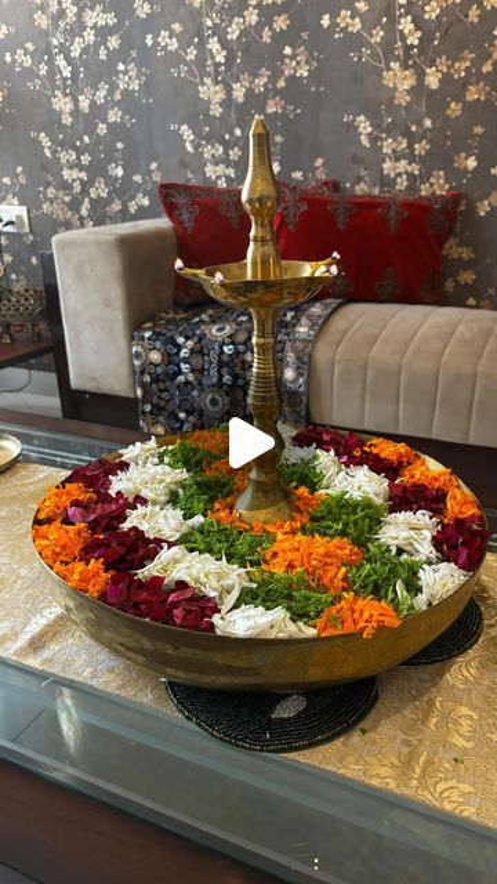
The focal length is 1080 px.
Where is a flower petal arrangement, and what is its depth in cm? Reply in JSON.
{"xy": [265, 571], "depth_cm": 93.2}
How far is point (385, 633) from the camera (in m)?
0.841
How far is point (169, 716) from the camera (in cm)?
87.2
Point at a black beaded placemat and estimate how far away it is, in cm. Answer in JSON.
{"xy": [275, 714], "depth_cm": 87.2}
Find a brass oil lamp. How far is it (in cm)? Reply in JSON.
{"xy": [262, 304], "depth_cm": 95.6}
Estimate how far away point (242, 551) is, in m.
0.965
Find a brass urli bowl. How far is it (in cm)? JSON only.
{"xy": [256, 652], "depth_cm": 83.1}
